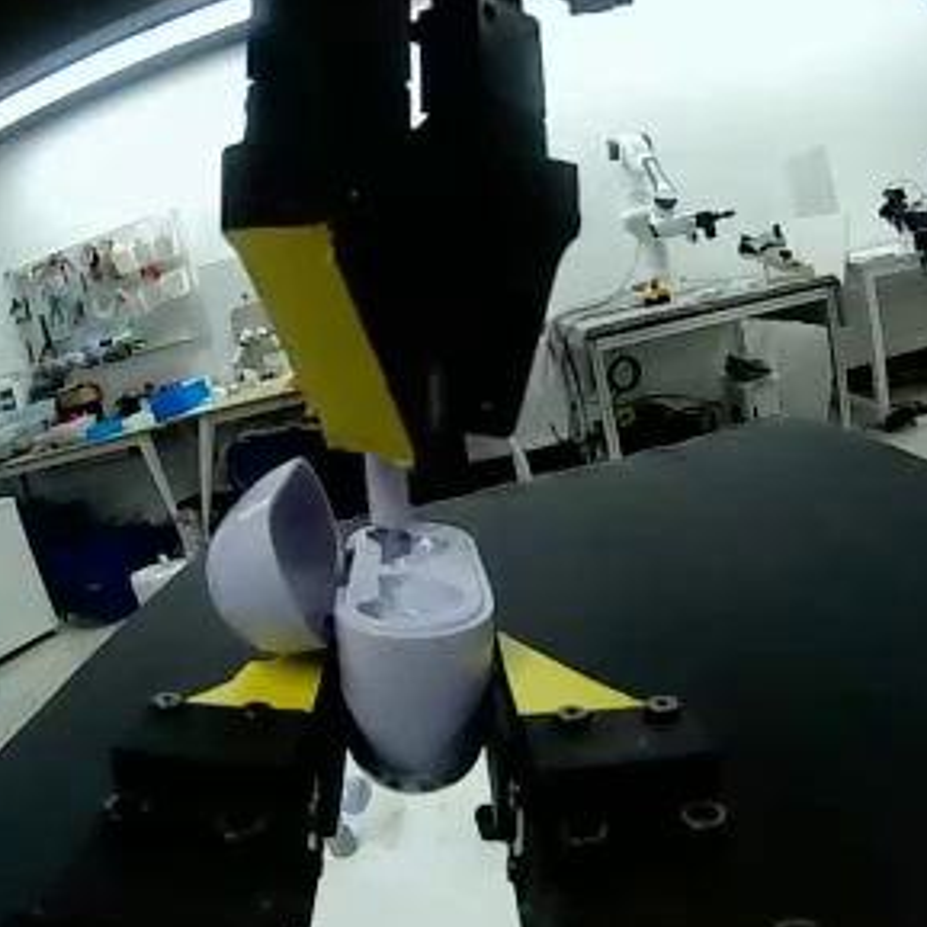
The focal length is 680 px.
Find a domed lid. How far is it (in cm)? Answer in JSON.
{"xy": [274, 553], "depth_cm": 9.2}
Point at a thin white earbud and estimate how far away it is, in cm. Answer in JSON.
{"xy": [386, 498], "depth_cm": 11.1}
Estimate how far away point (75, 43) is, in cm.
265.8
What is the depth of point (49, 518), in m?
2.949
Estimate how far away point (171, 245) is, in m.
3.150
